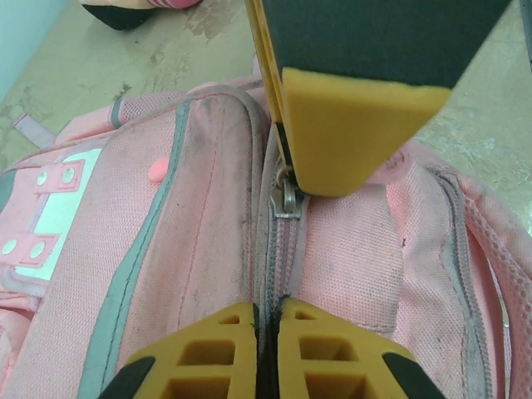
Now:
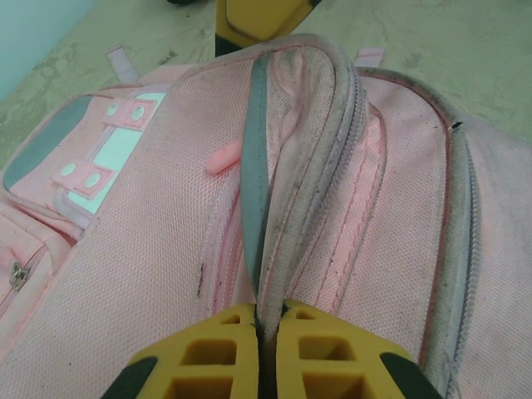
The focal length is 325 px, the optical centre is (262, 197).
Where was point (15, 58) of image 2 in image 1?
out of view
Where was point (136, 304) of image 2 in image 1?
out of view
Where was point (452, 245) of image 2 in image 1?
hidden
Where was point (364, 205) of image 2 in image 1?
hidden
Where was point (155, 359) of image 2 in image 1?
on the gripper
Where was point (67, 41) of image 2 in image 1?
[20, 86]
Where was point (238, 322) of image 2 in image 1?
on the gripper
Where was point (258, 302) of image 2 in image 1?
on the gripper
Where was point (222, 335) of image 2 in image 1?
on the gripper
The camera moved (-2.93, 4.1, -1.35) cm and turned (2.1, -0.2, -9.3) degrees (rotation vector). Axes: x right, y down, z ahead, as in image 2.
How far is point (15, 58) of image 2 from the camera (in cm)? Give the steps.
In image 1: out of view, so can't triangulate
Estimated depth ≈ 55.6 cm
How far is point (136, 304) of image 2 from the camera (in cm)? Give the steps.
In image 1: out of view, so can't triangulate
Estimated depth ≈ 14.0 cm
